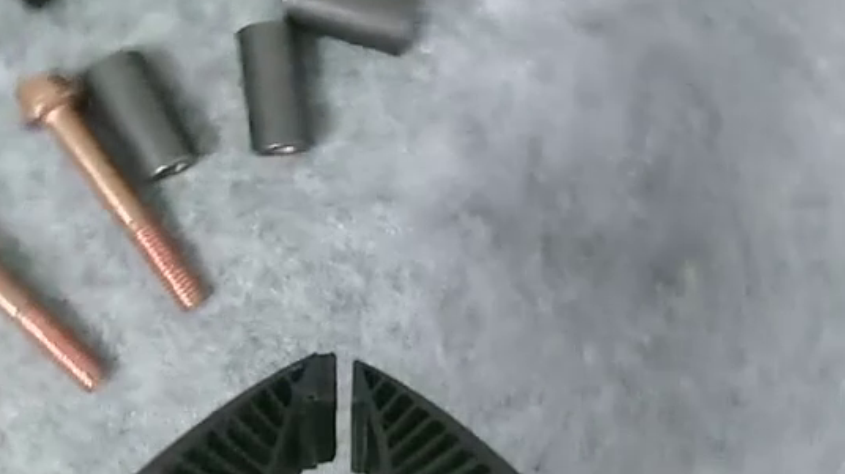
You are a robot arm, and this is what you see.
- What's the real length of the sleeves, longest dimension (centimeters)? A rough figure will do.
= 4
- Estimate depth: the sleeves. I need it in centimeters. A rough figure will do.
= 20
